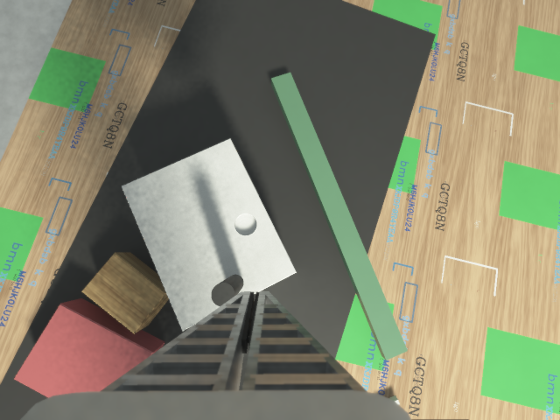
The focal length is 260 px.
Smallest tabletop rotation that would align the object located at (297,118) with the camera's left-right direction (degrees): 69°
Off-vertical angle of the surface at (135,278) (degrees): 90°
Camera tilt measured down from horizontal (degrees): 80°
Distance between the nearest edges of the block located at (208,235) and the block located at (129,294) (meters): 0.012 meters
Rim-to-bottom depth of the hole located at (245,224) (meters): 0.004 meters
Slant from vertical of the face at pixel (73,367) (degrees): 90°
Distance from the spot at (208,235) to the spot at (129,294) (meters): 0.089 meters
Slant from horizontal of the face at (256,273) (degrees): 0°
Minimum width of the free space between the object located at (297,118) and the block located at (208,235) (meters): 0.050 meters
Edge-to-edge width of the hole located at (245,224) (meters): 0.017 meters
